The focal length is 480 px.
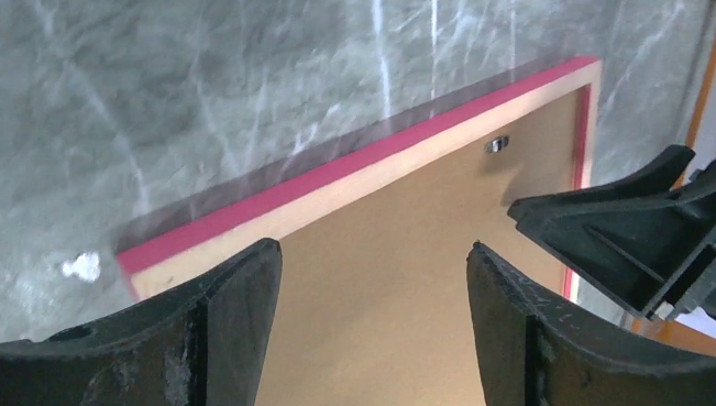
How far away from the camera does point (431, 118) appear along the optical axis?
0.872 ft

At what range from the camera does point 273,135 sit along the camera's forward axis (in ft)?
0.684

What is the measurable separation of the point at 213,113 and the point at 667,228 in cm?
23.5

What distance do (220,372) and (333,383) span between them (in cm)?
17.9

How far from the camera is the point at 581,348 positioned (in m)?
0.066

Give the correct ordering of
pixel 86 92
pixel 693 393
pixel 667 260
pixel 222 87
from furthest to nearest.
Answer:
pixel 667 260, pixel 222 87, pixel 86 92, pixel 693 393

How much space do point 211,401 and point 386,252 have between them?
17.0cm

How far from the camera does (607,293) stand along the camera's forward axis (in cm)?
25.1

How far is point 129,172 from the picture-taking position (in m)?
0.177

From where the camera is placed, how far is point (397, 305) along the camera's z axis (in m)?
0.281

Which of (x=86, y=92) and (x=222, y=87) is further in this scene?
(x=222, y=87)

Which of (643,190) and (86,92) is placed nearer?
(86,92)

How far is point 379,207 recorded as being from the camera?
0.245 meters

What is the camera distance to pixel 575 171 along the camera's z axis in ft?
1.236

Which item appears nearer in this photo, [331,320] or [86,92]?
[86,92]

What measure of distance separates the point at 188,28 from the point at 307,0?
0.051 meters

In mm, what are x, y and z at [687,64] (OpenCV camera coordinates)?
(368, -154, 497)

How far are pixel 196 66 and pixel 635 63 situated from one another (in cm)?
39.8

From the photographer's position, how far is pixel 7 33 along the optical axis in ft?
0.471

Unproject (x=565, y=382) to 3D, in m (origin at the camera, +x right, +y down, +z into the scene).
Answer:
(0.029, 0.025, 0.064)

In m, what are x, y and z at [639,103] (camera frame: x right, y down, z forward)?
(0.279, -0.098, 0.447)

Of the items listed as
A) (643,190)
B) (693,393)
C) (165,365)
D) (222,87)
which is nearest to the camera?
(693,393)

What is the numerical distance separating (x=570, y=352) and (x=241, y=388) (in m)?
0.079
